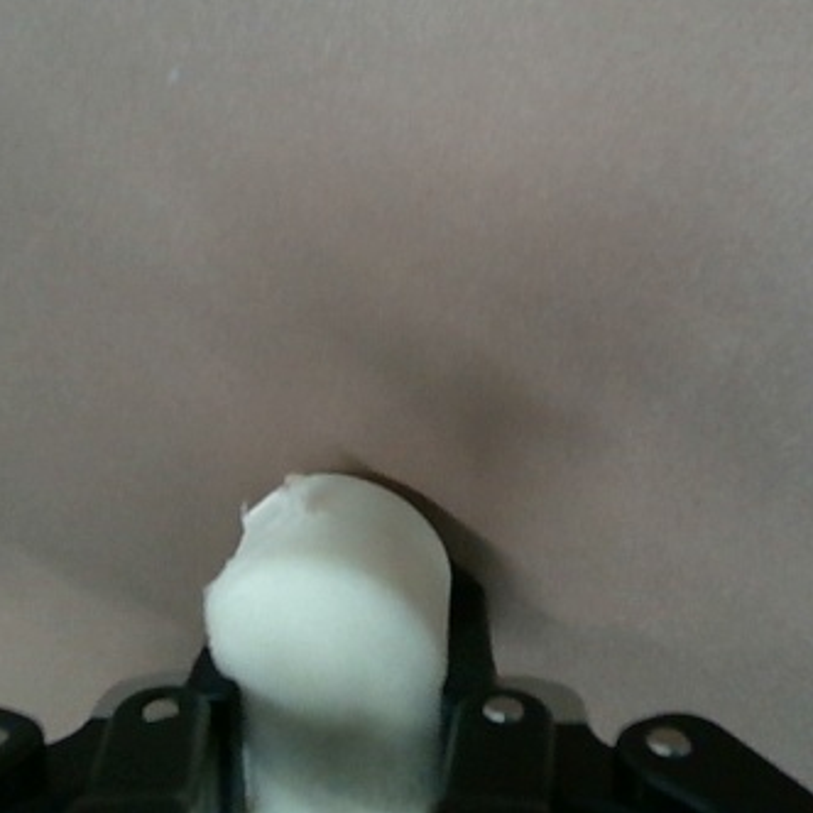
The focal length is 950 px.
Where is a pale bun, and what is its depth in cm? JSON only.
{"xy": [336, 601], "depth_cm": 12.3}
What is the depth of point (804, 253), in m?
0.140
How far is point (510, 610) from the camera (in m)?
0.161
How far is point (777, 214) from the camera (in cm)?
13.9
